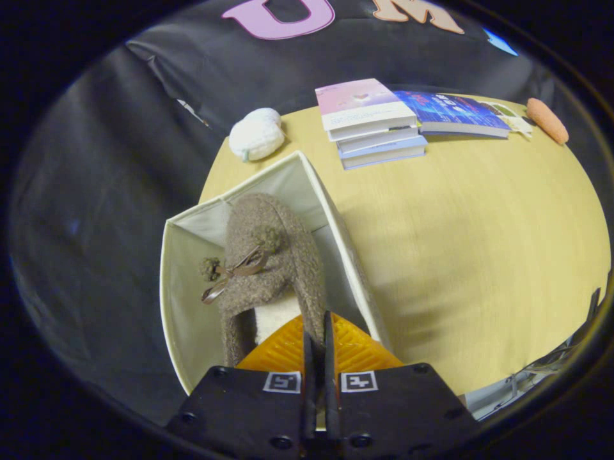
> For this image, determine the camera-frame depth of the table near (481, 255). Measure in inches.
9.2 in
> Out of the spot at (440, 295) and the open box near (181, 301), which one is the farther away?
the spot at (440, 295)
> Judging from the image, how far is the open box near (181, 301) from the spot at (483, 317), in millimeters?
404 mm
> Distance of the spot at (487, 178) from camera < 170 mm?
no
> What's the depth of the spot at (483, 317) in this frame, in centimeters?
20.0 cm
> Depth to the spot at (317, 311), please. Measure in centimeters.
12.0 cm
